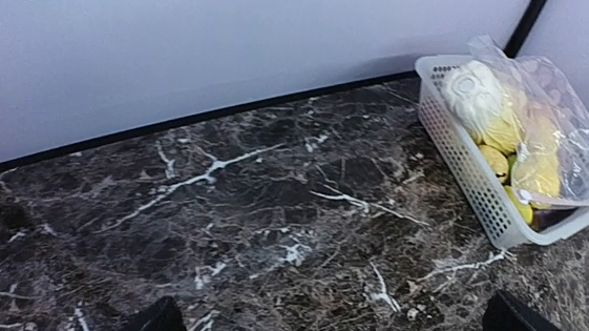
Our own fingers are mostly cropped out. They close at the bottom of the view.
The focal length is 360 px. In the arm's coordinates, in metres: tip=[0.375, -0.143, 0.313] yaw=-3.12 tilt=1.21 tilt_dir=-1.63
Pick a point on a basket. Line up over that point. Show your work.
Basket: pixel (475, 164)
Spot straight below the gripper: below the picture
Offset right in the picture ≈ 0.244 m
Offset up in the picture ≈ 0.265 m
Picture right, in the arm's axes = (cos(yaw), sin(yaw)) = (cos(-3.12), sin(-3.12)) = (-1.000, -0.022)
Picture up, in the arm's axes = (-sin(yaw), cos(yaw)) = (0.022, -1.000)
Move = offset right × picture right + offset up × picture up = 0.244 × (-1.000, -0.022) + 0.265 × (0.022, -1.000) = (-0.238, -0.270) m
New position = tip + move = (0.375, -0.143) + (-0.238, -0.270) = (0.137, -0.413) m
Length of the move = √((-0.238)² + (-0.270)²) = 0.360 m
Lined up before moving (within 0.02 m)? 0.360 ≥ 0.02, so no
